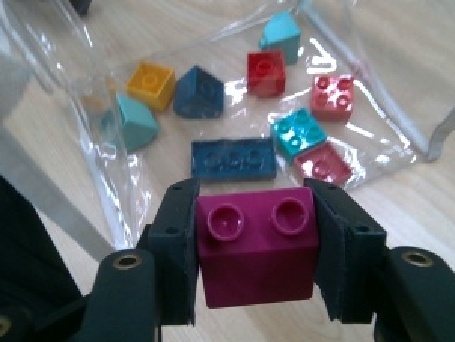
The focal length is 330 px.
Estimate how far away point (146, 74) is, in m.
0.276
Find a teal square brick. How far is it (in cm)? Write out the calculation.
Position in the image: (299, 131)
Edge pixels: (278, 145), (317, 120)
Apparent span = √((317 - 278)² + (145 - 120)²) = 46 px
True span ≈ 3.6 cm
Depth = focal length × true span / apparent span = 330 × 3.6 / 46 = 25.8 cm
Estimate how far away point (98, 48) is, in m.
0.325
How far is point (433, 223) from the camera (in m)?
0.228
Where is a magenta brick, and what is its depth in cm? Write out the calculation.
Position in the image: (256, 228)
Edge pixels: (199, 253), (318, 242)
Apparent span = √((318 - 199)² + (253 - 242)²) = 120 px
True span ≈ 3.2 cm
Depth = focal length × true span / apparent span = 330 × 3.2 / 120 = 8.8 cm
